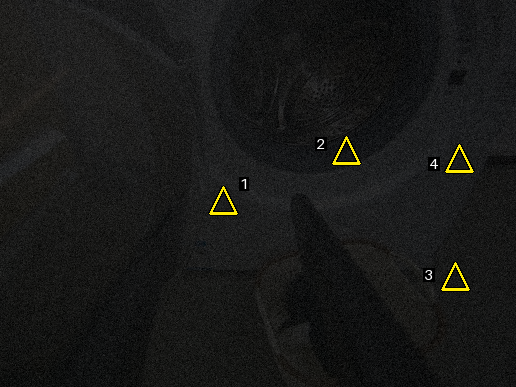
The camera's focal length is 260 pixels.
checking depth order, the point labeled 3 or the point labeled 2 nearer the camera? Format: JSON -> {"estimate": "point labeled 2"}
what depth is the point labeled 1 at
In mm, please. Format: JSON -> {"estimate_mm": 526}
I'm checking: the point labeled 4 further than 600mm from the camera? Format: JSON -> {"estimate": false}
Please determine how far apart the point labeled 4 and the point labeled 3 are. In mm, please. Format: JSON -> {"estimate_mm": 376}
